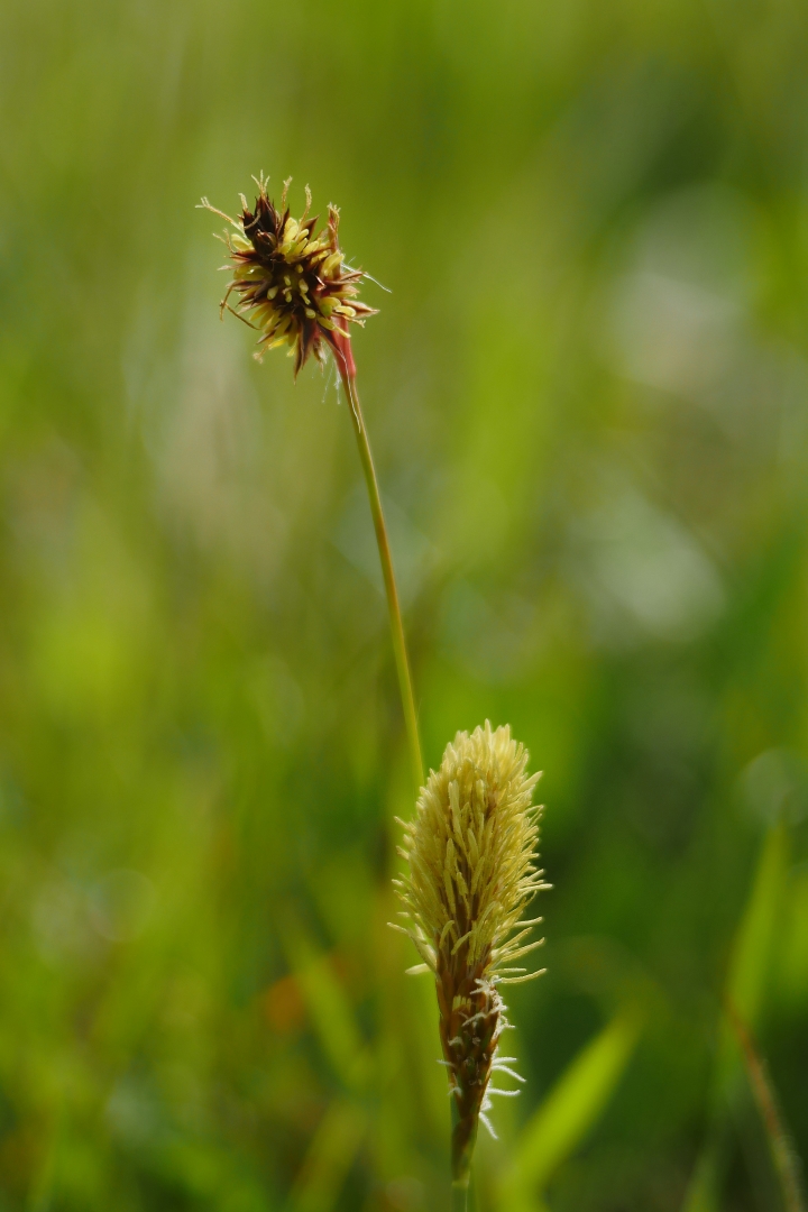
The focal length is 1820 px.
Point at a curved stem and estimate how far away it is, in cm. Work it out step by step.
Location: (387, 578)
Opposite edges: (348, 372), (416, 792)
Size in pixels = sqrt((416 - 348)**2 + (792 - 372)**2) = 425 px
True size ~ 2.0 cm
Depth = focal length * true size / size in pixels = 1820 * 2.0 / 425 = 8.6 cm
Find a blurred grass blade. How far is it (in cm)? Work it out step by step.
Location: (569, 1109)
Opposite edges: (504, 1209), (635, 1015)
Size in pixels = sqrt((635 - 504)**2 + (1209 - 1015)**2) = 234 px
True size ~ 1.6 cm
Depth = focal length * true size / size in pixels = 1820 * 1.6 / 234 = 12.4 cm
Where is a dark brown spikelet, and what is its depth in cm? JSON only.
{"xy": [293, 281], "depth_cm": 8.3}
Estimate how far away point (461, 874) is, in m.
0.085
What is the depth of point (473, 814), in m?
0.085
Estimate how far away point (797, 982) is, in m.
0.161
